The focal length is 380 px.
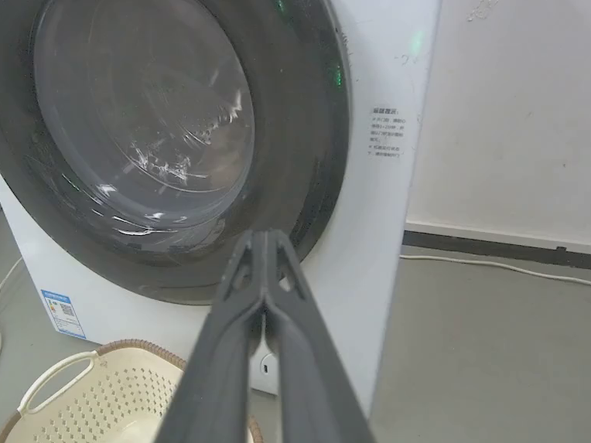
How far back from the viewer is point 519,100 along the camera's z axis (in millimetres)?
803

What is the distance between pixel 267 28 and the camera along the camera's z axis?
307 mm

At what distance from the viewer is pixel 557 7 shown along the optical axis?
2.347 feet

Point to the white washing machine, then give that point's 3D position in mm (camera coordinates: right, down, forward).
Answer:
[388, 69], at (79, -131, 333)

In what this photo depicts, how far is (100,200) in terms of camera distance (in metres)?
0.501

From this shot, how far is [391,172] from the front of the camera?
37.7cm

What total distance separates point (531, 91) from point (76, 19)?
0.816 m

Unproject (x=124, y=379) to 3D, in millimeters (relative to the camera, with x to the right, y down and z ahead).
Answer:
(-264, 245, 556)

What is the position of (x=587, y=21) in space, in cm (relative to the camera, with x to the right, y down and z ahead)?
(52.8, -36.3, 71.5)

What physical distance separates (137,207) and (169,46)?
0.226 meters

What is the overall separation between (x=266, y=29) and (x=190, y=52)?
12.9 centimetres

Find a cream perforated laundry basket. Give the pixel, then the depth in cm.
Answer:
[25, 438], 44.0 cm

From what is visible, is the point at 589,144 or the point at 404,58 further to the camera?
the point at 589,144

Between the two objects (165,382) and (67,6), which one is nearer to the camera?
(67,6)

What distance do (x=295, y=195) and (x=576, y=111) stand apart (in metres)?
0.722

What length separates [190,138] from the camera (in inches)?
18.22

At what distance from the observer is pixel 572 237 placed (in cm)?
91.0

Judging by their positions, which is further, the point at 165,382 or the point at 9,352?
the point at 9,352

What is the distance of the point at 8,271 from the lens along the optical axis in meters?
0.920
